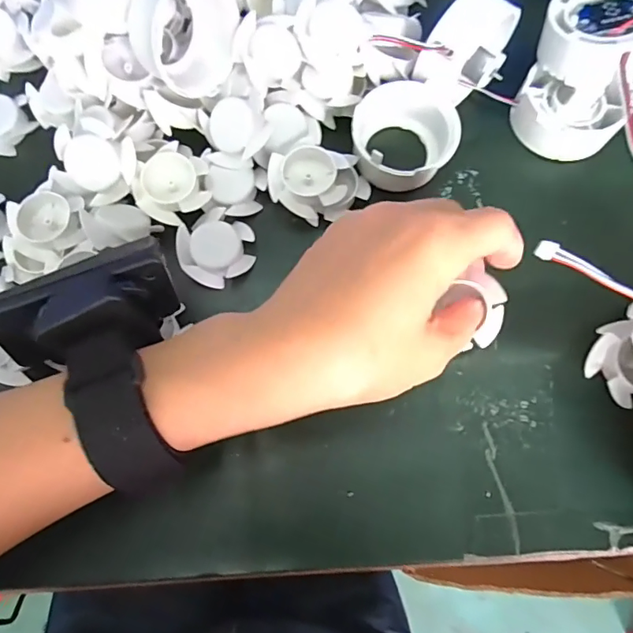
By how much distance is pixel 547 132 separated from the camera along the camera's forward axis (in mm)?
269

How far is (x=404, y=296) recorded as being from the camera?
17.4cm

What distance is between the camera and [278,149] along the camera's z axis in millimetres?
259

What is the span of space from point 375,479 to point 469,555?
5.2cm

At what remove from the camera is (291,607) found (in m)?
0.379

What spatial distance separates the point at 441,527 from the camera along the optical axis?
9.11 inches

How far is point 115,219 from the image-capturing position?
0.774ft

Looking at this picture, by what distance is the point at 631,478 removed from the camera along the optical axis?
24.1cm

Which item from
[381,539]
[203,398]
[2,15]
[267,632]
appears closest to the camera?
[203,398]

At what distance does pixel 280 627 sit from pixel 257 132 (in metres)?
0.363

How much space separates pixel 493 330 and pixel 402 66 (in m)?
0.152

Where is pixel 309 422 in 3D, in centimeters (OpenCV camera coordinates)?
(-0.4, 5.3, 24.1)

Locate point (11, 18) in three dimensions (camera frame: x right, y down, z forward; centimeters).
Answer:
(-17.6, -17.2, 26.3)

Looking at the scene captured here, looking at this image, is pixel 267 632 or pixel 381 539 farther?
pixel 267 632

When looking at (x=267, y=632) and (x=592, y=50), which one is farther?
(x=267, y=632)

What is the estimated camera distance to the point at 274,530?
0.803 ft

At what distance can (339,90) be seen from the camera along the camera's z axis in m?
0.264

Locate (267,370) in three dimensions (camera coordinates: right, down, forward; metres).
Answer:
(-0.018, 0.019, 0.172)

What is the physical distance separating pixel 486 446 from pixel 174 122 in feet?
0.758

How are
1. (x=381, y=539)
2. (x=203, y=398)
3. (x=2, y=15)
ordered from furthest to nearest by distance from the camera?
1. (x=2, y=15)
2. (x=381, y=539)
3. (x=203, y=398)

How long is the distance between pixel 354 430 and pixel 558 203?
0.551 ft

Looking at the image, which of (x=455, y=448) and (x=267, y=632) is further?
(x=267, y=632)

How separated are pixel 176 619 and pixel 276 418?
0.291 meters
